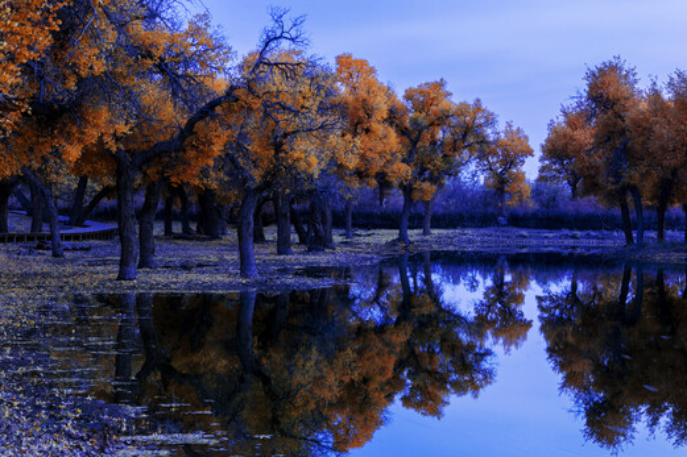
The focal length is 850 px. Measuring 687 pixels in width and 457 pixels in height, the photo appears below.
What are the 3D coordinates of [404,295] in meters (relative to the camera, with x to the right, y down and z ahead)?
(2.44, 2.68, 34.65)

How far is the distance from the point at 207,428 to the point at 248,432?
639mm

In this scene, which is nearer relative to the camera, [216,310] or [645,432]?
[645,432]

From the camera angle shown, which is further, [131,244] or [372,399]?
[131,244]

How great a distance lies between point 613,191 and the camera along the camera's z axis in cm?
6652

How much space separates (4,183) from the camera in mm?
54961

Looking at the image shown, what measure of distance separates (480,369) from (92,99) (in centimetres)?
1284

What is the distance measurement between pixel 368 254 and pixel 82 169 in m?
24.7

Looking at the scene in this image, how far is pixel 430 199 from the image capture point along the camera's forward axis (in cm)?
6824

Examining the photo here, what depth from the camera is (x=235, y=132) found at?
107 ft

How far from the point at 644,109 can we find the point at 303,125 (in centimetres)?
3662

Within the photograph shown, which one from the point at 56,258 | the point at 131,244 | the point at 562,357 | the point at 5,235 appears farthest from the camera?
the point at 5,235

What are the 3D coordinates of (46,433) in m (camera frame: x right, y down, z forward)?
(-4.12, 2.84, 11.88)

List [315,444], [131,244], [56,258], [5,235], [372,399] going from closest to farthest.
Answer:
[315,444], [372,399], [131,244], [56,258], [5,235]

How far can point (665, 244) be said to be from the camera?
68.3 metres

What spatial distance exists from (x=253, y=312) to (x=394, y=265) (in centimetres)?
2437

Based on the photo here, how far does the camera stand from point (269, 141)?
3452cm

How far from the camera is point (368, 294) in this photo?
3433cm

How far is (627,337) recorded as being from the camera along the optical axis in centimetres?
2492

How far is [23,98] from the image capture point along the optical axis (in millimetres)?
20464

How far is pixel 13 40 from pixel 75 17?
318cm

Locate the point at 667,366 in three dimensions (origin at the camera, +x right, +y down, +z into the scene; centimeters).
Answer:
(770, 326, 2060)

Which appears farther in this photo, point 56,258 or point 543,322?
point 56,258
